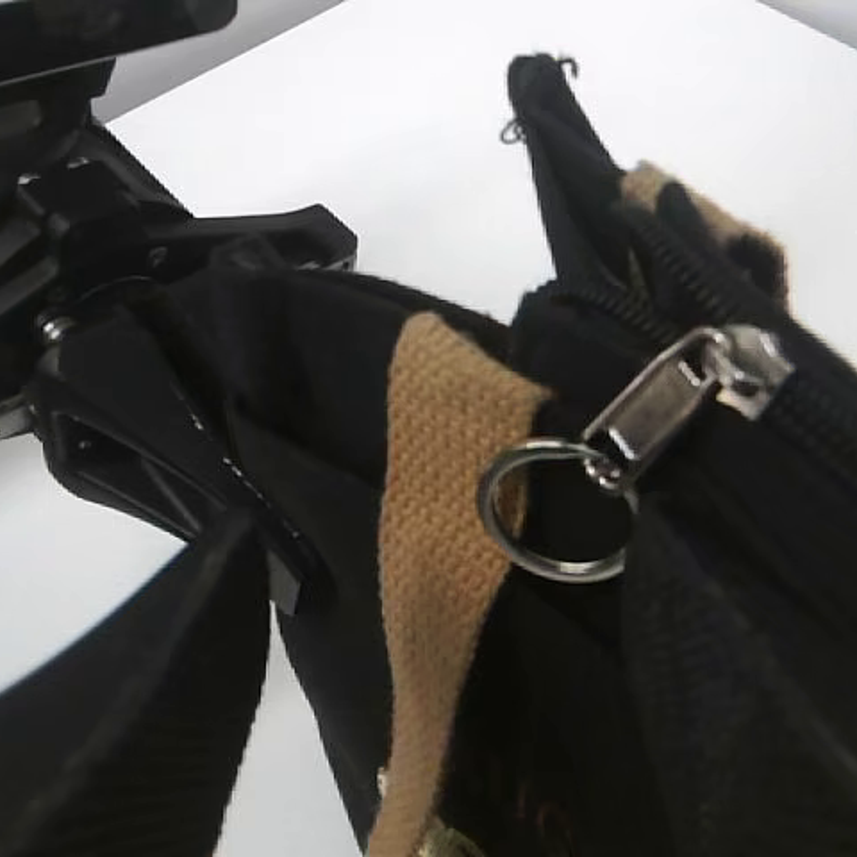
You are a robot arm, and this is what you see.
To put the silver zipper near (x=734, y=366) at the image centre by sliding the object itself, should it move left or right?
Left.

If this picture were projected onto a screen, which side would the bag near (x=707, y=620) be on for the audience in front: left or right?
Right.

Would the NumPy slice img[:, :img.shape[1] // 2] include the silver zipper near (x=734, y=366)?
No.

